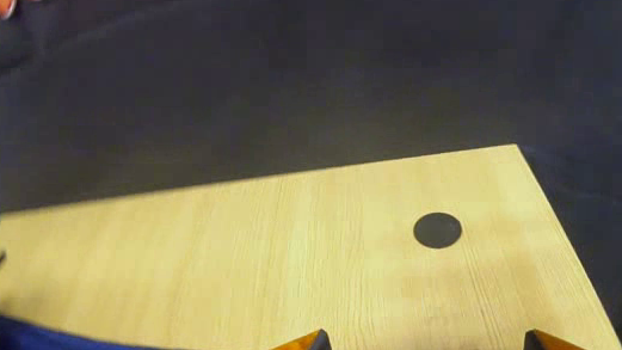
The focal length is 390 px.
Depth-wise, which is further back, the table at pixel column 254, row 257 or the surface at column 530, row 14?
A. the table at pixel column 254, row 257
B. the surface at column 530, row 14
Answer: A.
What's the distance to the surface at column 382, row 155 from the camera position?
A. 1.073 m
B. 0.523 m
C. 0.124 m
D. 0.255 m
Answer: B.
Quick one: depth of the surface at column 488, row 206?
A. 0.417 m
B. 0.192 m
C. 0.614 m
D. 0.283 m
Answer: A.
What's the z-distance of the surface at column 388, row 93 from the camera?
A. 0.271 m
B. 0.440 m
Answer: B.
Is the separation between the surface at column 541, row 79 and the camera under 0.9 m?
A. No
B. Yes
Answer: B.
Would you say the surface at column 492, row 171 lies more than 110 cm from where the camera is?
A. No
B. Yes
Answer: A.
